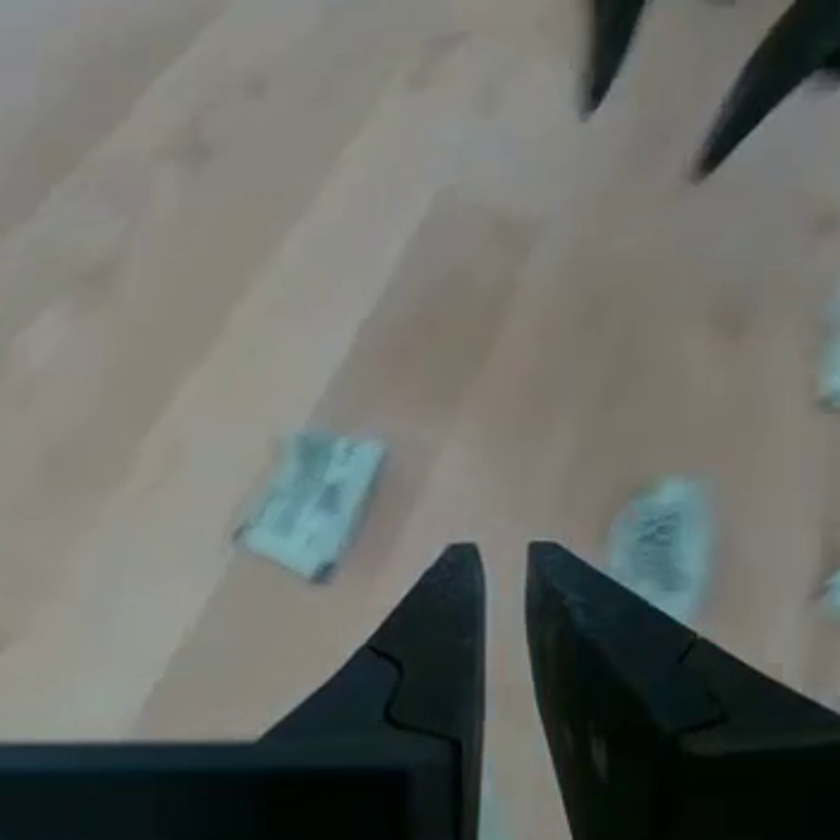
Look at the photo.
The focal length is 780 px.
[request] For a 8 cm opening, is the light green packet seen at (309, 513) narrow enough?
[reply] yes
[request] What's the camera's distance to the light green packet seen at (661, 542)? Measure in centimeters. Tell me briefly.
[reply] Somewhere near 26.2 cm.
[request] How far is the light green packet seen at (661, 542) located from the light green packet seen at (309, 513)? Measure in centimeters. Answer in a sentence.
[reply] It's about 11.8 cm.
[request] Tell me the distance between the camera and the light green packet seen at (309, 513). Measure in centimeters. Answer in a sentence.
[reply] It's about 25.5 cm away.
